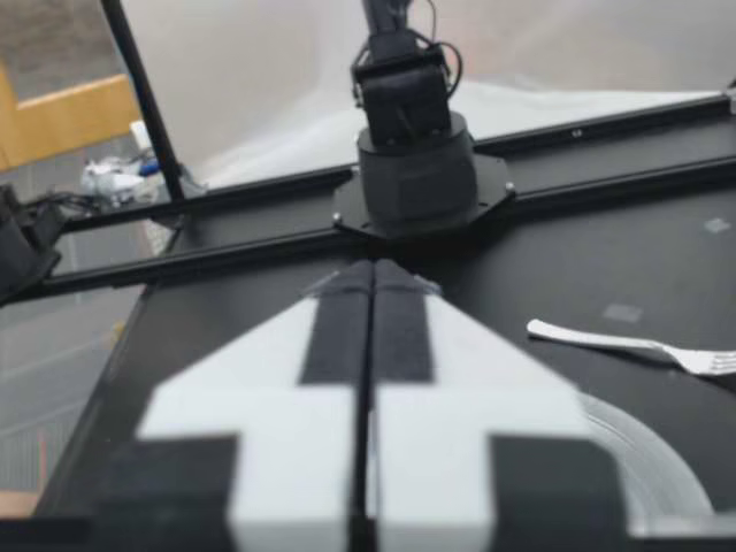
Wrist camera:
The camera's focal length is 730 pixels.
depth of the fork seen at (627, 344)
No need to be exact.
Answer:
I'd say 57 centimeters.
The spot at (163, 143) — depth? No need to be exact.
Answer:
I'd say 93 centimeters.
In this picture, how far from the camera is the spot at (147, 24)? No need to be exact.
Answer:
That's 89 centimeters.
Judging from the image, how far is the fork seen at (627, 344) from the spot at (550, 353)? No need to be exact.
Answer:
Roughly 6 centimeters.
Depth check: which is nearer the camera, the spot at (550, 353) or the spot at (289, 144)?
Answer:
Pretty sure it's the spot at (550, 353).
